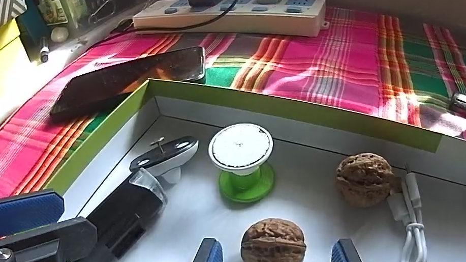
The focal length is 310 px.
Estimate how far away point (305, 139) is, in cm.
20.1
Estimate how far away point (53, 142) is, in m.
0.232
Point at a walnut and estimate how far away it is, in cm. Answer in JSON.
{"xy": [272, 248], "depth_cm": 13.6}
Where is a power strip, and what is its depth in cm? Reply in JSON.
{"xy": [294, 16], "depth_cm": 32.1}
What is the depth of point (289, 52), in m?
0.304
